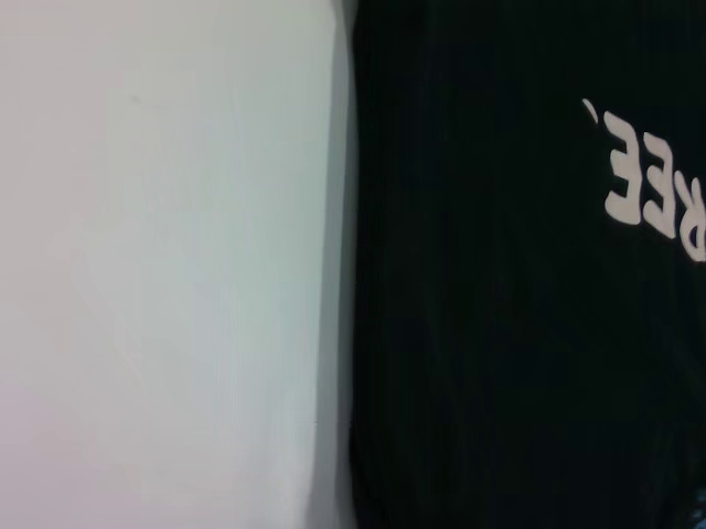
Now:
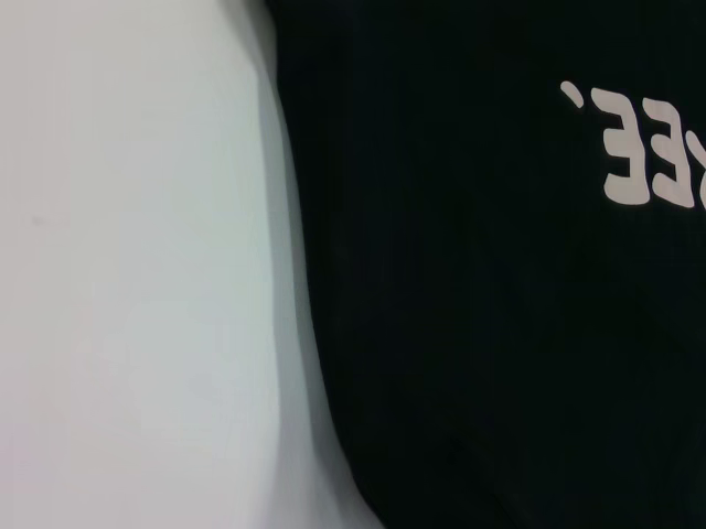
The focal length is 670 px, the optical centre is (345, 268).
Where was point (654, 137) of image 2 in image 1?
[650, 168]
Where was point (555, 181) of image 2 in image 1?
[567, 185]
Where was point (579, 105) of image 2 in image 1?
[595, 121]
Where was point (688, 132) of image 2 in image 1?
[677, 172]
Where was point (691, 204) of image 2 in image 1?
[672, 236]
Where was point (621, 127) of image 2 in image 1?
[625, 152]
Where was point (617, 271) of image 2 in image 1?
[606, 279]
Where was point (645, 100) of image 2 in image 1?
[646, 134]
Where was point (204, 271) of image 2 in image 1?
[267, 187]
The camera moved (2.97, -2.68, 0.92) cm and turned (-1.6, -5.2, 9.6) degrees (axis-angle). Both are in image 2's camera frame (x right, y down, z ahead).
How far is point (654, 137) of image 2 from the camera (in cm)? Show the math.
Match in image 1: (650, 168)
Lens distortion: small
Corrected for the turn = (650, 168) rotated by (1.6, 5.2, -9.6) degrees = (704, 86)
Shift in y = 86 − 137 = -51 px
Pixels from centre = 86 − 268 = -182 px
Depth = (focal length × move down − pixels from centre × move ahead) ÷ shift = (670 × (-2.68) − (-182) × 0.92) ÷ (-51) = (-1795.6 − (-167.44)) ÷ (-51) = -1628.16 ÷ (-51) = 31.9 cm
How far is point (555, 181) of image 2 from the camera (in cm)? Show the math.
Match in image 1: (567, 185)
Lens distortion: small
Corrected for the turn = (567, 185) rotated by (1.6, 5.2, -9.6) degrees = (618, 120)
Shift in x = 618 − 555 = 63 px
Pixels from centre = 618 − 345 = 273 px
Depth = (focal length × move right − pixels from centre × move ahead) ÷ shift = (670 × 2.97 − 273 × 0.92) ÷ 63 = (1989.9 − 251.16) ÷ 63 = 1738.74 ÷ 63 = 27.6 cm
